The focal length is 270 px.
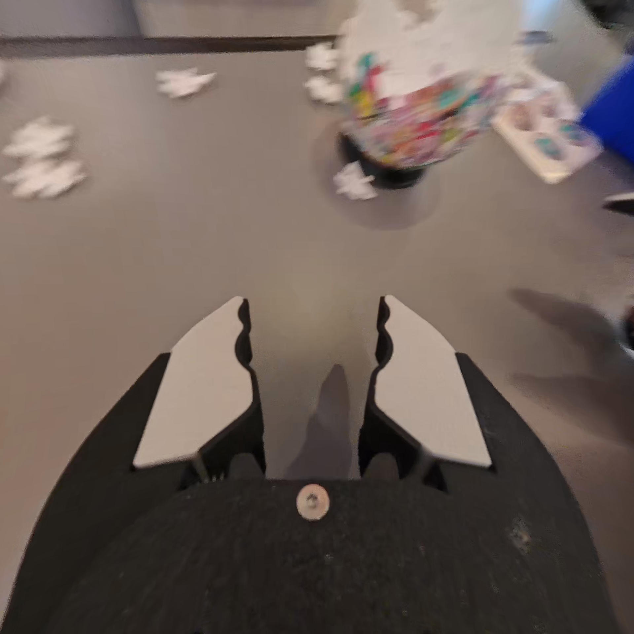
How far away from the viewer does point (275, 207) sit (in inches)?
8.77

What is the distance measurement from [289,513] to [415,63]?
0.744 ft

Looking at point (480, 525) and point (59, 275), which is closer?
point (480, 525)

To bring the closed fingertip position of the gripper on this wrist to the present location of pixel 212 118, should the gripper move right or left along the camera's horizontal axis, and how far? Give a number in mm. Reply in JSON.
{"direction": "left", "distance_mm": 92}

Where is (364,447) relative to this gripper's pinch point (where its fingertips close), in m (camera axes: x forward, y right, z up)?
(0.036, 0.034, -0.098)

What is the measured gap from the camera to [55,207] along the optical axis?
7.40 inches

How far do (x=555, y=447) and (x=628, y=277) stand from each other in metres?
0.212

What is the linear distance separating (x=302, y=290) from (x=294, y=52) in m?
0.273

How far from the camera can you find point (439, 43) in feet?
0.736

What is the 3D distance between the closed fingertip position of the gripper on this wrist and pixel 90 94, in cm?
26.7

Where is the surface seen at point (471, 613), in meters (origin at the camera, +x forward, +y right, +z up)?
(0.037, 0.022, -0.042)

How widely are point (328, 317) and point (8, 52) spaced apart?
0.340 m

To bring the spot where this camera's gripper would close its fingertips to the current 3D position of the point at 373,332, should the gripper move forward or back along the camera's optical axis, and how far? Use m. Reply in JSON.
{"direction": "forward", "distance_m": 0.063}

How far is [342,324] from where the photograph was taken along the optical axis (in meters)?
0.203

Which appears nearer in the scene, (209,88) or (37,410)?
(37,410)

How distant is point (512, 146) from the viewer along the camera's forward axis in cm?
30.6

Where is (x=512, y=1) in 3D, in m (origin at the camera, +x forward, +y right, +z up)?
(0.182, 0.133, 0.216)

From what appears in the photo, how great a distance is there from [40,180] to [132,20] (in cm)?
19.9

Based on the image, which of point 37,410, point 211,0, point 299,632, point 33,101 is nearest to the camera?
point 299,632

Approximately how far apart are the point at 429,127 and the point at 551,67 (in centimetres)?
39.1

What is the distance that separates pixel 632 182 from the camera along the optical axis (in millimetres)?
329

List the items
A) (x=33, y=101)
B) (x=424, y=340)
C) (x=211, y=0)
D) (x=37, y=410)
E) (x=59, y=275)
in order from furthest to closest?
(x=211, y=0), (x=33, y=101), (x=59, y=275), (x=37, y=410), (x=424, y=340)

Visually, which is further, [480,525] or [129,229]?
[129,229]

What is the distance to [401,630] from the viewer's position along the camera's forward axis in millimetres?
36

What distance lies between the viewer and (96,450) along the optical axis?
0.201ft

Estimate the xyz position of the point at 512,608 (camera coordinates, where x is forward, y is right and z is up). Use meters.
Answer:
(0.038, 0.028, -0.042)

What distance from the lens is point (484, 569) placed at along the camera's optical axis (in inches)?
1.63
